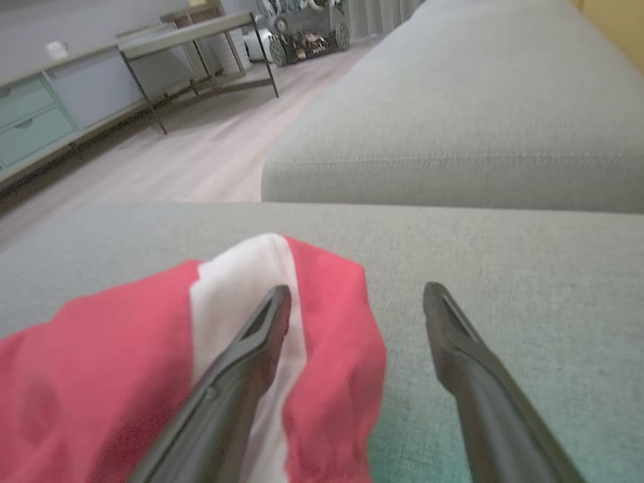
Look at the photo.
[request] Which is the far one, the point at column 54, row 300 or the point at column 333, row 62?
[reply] the point at column 333, row 62
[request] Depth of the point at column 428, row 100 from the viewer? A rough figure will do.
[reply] approximately 0.5 meters
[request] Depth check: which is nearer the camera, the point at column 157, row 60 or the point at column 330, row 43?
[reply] the point at column 157, row 60
